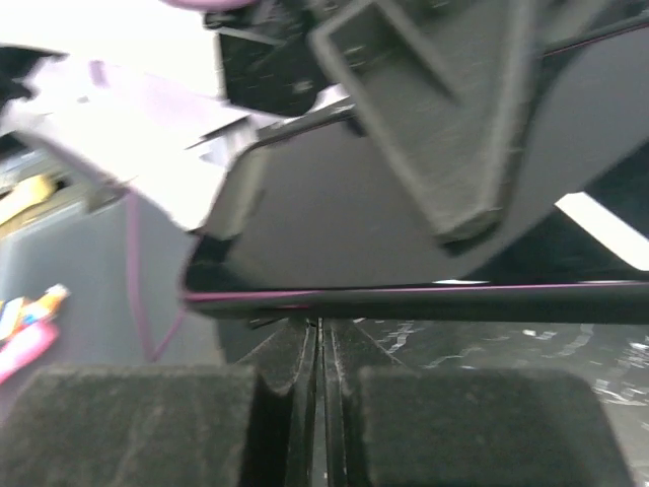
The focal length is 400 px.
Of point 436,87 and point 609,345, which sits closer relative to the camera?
point 436,87

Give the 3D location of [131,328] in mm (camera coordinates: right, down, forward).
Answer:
(-283, 118, 577)

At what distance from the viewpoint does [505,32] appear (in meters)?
0.10

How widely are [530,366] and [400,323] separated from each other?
0.467 ft

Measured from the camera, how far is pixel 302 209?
0.392 feet

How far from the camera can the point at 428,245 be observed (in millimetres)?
87

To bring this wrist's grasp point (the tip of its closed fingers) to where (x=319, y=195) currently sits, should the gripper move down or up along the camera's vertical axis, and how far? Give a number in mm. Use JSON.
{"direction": "up", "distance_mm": 35}

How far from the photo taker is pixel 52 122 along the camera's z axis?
328 millimetres

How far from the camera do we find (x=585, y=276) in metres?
0.07

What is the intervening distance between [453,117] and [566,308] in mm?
49

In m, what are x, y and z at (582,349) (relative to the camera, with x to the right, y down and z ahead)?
(0.262, 0.104, 0.400)

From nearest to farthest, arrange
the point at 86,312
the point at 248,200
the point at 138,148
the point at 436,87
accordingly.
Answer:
the point at 436,87
the point at 248,200
the point at 138,148
the point at 86,312

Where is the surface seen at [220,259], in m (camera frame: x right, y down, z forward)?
(-0.034, 0.004, 0.128)

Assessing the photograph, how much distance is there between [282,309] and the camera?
107 mm

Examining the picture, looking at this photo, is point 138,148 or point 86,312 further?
point 86,312

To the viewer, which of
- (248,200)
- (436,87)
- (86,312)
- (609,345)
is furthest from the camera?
(86,312)

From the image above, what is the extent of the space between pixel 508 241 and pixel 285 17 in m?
0.20

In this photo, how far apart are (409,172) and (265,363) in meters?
0.05

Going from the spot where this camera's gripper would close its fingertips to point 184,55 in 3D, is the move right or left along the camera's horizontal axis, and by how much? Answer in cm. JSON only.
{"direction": "left", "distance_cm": 8.4}

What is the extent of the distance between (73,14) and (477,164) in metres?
0.27

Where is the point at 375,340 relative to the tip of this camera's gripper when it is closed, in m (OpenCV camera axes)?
(0.061, 0.089, 0.317)

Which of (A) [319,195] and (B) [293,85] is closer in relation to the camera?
(A) [319,195]

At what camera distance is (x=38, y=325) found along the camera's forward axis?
58.3cm

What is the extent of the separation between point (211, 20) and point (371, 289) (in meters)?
0.20

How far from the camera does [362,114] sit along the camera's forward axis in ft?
0.34

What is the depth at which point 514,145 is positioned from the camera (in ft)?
0.28

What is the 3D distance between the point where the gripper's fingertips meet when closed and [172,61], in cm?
19.0
